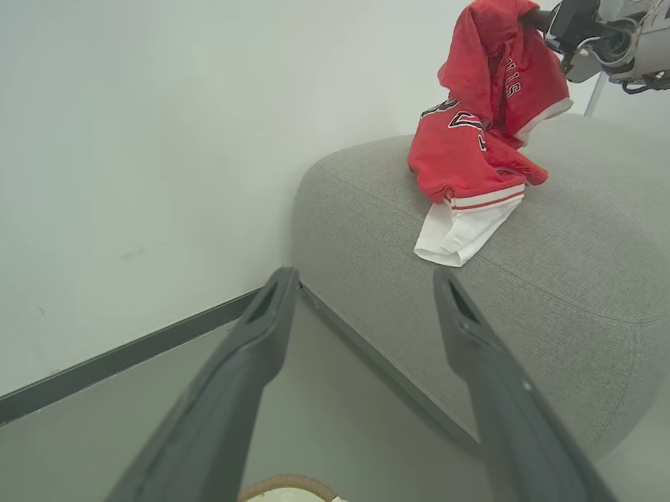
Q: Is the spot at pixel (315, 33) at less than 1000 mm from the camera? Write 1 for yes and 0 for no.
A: 1
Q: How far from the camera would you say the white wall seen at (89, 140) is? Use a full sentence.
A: The distance from the camera to the white wall seen at (89, 140) comes out to 451 mm.
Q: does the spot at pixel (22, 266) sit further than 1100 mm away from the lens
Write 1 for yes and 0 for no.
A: 0
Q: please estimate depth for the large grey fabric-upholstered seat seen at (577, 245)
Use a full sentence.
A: In this image, the depth of the large grey fabric-upholstered seat seen at (577, 245) is roughly 355 mm.
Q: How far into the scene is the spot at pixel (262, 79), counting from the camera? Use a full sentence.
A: From where the picture was taken, the spot at pixel (262, 79) is about 544 mm away.
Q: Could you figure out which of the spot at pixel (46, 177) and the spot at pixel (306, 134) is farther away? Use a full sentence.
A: For the spot at pixel (46, 177) versus the spot at pixel (306, 134), the deeper object is the spot at pixel (306, 134).
